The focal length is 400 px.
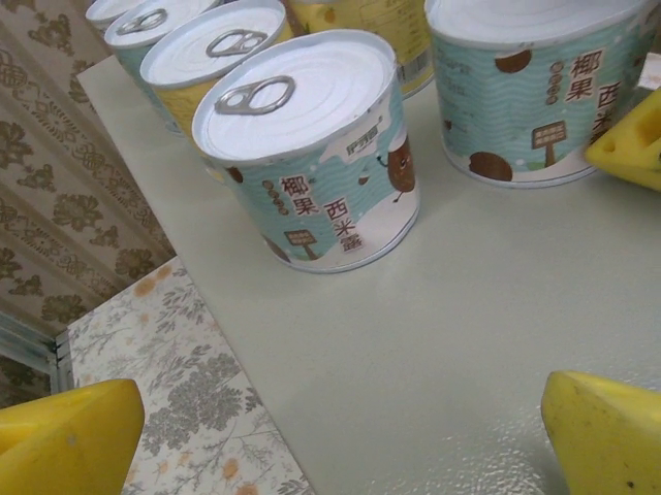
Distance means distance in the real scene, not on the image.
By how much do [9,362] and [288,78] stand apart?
750mm

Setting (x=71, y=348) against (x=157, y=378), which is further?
(x=71, y=348)

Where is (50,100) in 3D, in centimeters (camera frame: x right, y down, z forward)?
(-36.6, -19.0, 51.2)

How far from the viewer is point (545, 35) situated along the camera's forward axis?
0.386 feet

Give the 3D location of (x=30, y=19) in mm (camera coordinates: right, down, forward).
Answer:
(-349, -264, 460)

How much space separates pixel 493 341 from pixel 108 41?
259mm

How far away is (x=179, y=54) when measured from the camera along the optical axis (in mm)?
197

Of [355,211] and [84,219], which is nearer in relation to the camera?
[355,211]

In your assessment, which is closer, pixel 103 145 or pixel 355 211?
pixel 355 211

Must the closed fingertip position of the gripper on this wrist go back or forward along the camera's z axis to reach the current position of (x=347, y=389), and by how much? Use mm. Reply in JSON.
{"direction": "forward", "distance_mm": 39}

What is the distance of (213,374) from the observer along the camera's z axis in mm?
557

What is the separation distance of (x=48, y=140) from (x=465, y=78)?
23.35 inches

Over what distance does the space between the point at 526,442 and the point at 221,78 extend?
162mm

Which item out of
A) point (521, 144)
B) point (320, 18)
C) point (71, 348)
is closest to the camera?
point (521, 144)

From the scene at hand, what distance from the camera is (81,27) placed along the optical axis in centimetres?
48.6

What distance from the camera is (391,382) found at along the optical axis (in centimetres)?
13.0

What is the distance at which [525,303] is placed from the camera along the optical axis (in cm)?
13.3

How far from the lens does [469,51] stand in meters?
0.130

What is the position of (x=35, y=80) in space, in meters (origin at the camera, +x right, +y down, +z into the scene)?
(-0.370, -0.208, 0.494)

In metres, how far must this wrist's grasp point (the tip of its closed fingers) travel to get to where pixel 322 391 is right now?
0.043

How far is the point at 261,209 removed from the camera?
0.142 m

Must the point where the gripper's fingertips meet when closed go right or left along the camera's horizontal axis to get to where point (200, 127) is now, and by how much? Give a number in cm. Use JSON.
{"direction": "left", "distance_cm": 5.0}

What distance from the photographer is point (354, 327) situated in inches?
5.74

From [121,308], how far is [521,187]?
0.697 m

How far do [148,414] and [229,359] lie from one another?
0.131 metres

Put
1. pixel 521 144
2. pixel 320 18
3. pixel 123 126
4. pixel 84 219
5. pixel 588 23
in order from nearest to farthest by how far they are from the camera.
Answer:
pixel 588 23
pixel 521 144
pixel 320 18
pixel 123 126
pixel 84 219

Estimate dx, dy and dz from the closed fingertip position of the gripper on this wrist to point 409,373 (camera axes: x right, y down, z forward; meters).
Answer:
(0.023, 0.006, 0.036)
